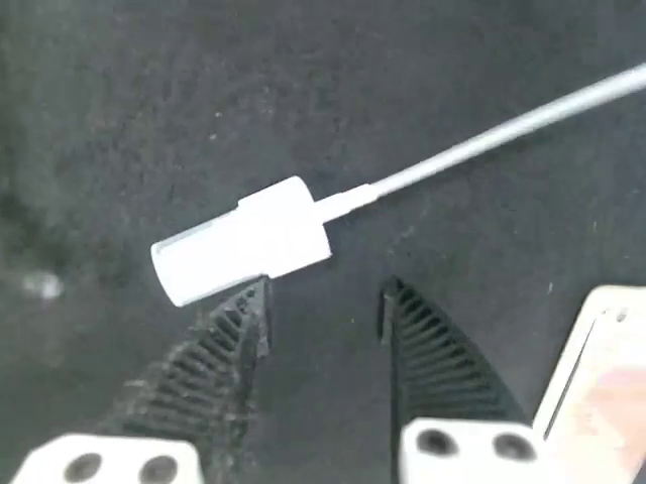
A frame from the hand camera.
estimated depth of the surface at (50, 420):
14.0 cm
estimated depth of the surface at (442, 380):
9.3 cm
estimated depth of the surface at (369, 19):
12.5 cm
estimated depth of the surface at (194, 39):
11.5 cm
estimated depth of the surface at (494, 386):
9.1 cm
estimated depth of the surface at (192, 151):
12.4 cm
